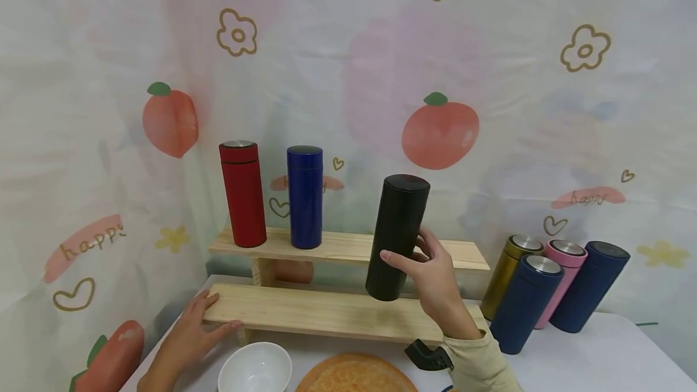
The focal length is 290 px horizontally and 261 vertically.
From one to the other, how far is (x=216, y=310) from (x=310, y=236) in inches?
9.20

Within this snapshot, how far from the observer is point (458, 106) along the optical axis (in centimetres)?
54.8

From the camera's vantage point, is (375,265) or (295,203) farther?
(295,203)

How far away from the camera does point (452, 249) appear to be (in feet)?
1.960

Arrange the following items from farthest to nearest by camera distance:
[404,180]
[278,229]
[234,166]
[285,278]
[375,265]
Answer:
[285,278] → [278,229] → [234,166] → [375,265] → [404,180]

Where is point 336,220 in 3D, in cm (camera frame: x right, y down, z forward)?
(-2.8, 6.4, 65.8)

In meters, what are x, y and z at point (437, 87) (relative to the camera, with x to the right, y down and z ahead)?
(0.160, -0.217, 0.527)

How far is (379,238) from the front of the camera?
0.428m

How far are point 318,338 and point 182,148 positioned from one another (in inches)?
20.77

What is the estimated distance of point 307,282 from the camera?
71.8cm

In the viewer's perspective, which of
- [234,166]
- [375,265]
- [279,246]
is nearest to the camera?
[375,265]

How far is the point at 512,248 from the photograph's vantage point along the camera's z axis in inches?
22.10

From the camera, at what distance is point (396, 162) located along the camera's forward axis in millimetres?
594

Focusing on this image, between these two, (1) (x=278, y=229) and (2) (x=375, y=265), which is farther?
(1) (x=278, y=229)

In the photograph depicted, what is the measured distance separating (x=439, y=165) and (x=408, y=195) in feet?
0.830

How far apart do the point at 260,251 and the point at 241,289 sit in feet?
0.352

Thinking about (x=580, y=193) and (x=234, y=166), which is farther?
(x=580, y=193)

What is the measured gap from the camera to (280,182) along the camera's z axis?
0.613 m

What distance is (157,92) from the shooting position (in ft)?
1.725

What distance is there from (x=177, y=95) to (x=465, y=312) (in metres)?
0.666

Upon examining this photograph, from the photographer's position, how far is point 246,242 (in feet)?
1.864

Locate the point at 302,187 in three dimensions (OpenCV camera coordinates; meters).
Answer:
(-0.084, -0.018, 0.519)

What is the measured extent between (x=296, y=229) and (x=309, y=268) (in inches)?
7.39
